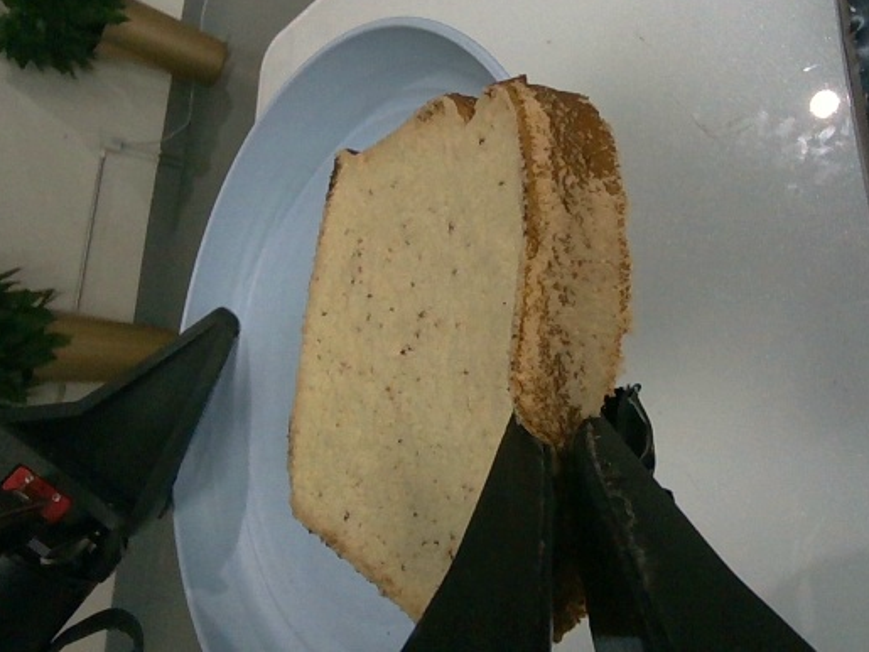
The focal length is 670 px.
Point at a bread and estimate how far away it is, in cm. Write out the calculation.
Pixel: (468, 287)
Endpoints: (411, 616), (510, 82)
Size in pixels = sqrt((510 - 411)**2 + (616 - 82)**2) = 543 px
Real size ~ 10.9 cm
Depth = focal length * real size / size in pixels = 670 * 10.9 / 543 = 13.4 cm
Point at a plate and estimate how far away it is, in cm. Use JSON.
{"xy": [265, 588], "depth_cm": 24.2}
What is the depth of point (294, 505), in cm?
20.0
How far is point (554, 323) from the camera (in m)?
0.092
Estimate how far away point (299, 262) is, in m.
0.265
